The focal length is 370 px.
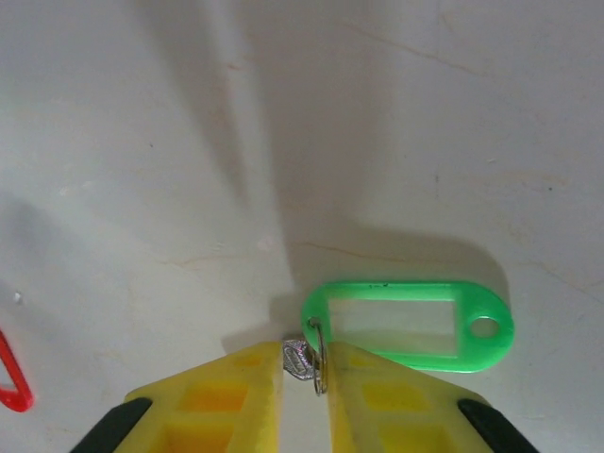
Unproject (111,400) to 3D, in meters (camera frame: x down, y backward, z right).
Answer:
(0.069, -0.145, -0.075)

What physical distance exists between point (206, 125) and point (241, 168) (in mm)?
14

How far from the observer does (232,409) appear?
7.3cm

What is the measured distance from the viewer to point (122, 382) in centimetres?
13.9

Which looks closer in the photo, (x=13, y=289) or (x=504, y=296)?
(x=504, y=296)

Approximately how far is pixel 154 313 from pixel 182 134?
6.1 centimetres

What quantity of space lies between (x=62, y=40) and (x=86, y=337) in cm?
10.1

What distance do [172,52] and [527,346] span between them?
0.348 feet

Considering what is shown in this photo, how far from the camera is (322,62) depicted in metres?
0.08

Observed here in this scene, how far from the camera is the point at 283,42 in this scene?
0.08m

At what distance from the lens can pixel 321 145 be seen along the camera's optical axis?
8.3 cm

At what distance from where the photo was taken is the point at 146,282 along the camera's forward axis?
11.7 centimetres

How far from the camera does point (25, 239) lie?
0.432ft

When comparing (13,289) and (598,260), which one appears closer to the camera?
(598,260)

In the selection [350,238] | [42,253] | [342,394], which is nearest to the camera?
[342,394]

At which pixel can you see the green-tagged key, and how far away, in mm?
(406,326), 90 mm

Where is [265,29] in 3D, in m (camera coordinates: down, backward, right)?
(-0.042, -0.079, -0.007)

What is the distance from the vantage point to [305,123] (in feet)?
0.27
